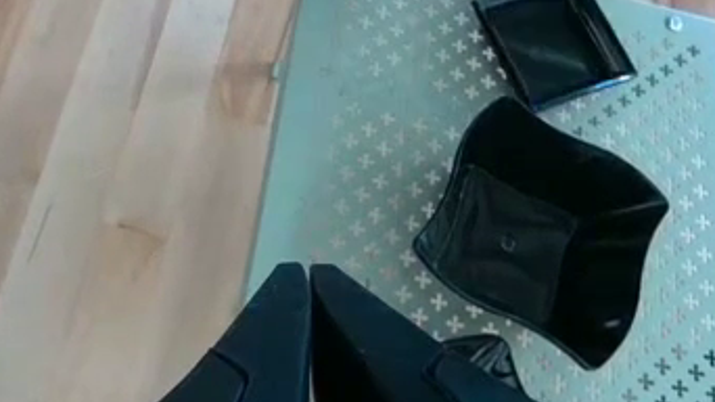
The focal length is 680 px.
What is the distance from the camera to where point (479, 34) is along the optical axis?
1.147 feet

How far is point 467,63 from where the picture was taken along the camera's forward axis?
34.3 cm

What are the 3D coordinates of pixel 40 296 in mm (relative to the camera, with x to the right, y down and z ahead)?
(-189, 57, 388)

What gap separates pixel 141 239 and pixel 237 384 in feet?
1.216

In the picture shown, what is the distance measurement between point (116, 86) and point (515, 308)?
0.296 m

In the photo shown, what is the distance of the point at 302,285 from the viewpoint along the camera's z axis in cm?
9.6

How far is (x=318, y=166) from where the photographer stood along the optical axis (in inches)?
11.85

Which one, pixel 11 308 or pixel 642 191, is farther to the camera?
pixel 11 308

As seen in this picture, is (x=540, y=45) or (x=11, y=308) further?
(x=11, y=308)

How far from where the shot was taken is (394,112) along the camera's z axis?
322 millimetres

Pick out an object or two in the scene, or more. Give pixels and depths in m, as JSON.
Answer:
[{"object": "larger wavy black plate", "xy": [536, 231], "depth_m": 0.318}]

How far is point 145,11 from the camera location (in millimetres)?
465

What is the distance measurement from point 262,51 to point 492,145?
234 mm

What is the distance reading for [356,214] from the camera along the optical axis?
300 mm

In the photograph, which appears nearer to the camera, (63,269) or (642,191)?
(642,191)

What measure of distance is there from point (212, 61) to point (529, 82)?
22.8 centimetres

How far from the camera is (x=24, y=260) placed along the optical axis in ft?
1.282

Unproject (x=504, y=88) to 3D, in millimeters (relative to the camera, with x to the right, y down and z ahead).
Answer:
(70, -54, 344)
